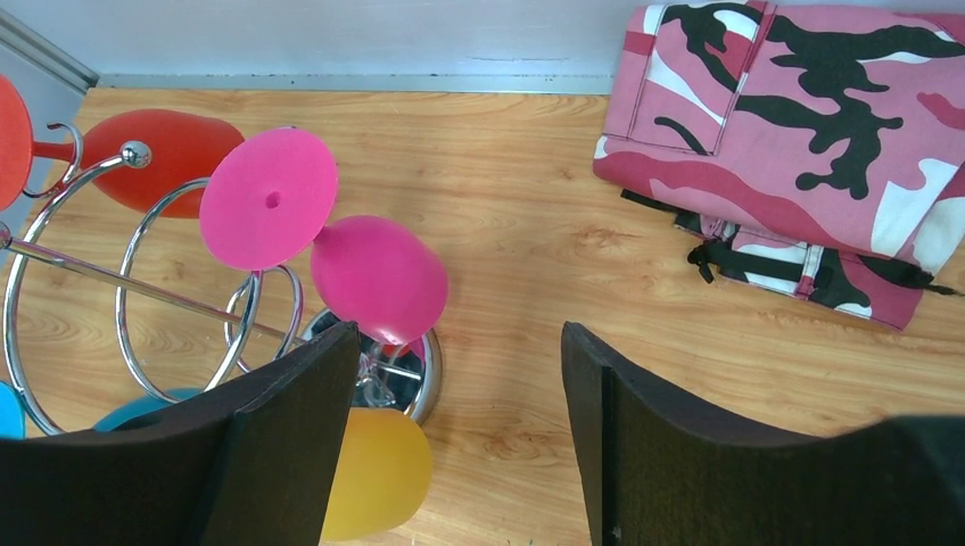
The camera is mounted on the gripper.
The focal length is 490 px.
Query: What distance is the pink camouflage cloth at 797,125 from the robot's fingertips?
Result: That's about 0.327 m.
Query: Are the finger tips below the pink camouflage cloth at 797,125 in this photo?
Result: Yes.
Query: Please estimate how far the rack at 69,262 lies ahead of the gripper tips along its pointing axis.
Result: Approximately 0.056 m.
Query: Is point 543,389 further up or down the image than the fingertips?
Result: Point 543,389 is further down in the image.
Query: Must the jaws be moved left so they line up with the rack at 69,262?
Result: Yes
